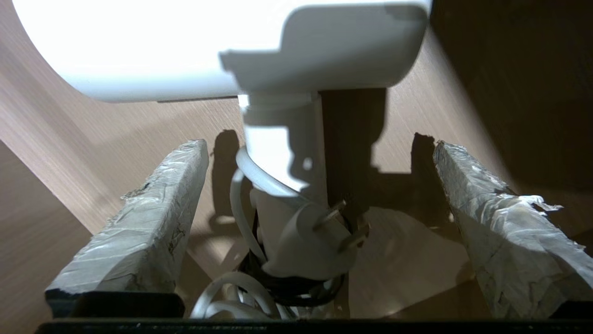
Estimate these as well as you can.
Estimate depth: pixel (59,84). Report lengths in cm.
roughly 15.2 centimetres
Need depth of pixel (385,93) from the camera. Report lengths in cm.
roughly 13.9 centimetres
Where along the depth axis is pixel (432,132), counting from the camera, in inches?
roughly 5.7 inches
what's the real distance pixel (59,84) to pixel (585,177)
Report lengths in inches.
roughly 10.6 inches
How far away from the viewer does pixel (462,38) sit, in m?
roughly 0.128 metres
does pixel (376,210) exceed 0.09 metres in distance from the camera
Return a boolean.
true
